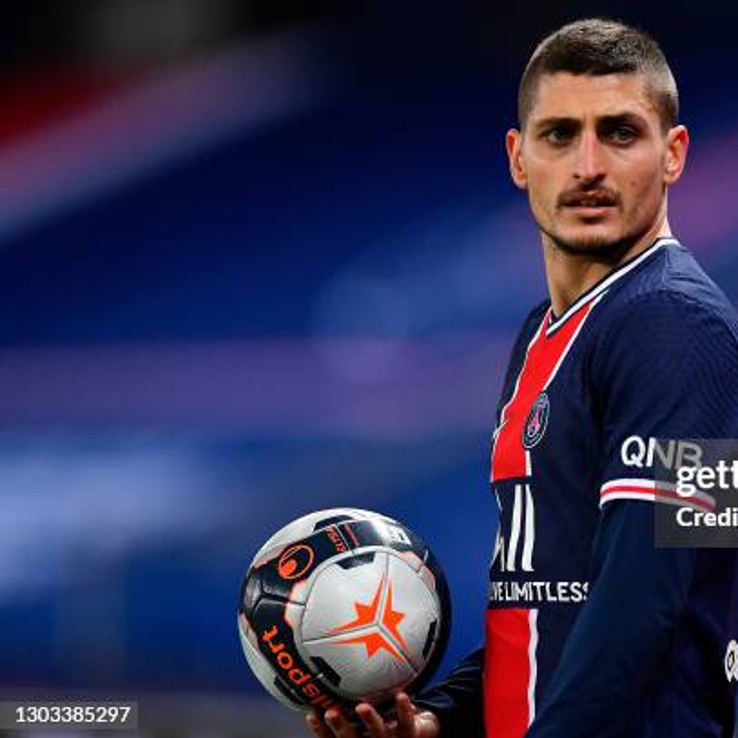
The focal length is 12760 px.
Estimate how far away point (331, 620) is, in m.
12.428
